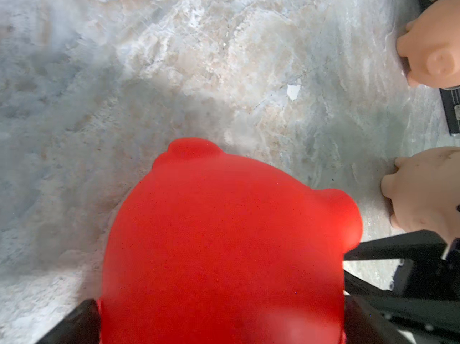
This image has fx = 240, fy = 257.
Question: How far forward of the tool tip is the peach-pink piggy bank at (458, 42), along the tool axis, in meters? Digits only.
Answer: 0.257

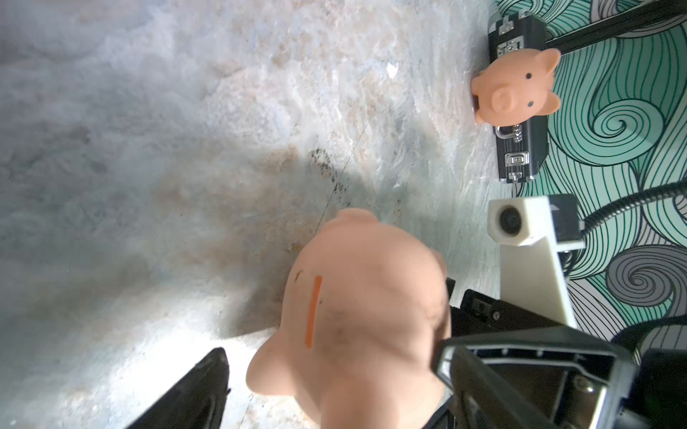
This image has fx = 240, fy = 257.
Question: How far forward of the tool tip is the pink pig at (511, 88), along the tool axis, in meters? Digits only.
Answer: 0.341

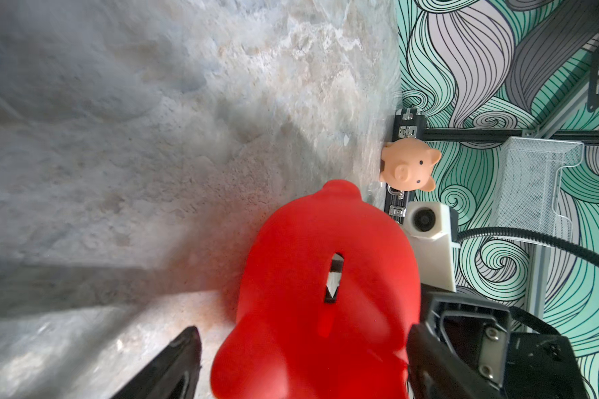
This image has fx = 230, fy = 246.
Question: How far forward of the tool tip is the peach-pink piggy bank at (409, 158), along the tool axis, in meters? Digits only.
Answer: 0.383

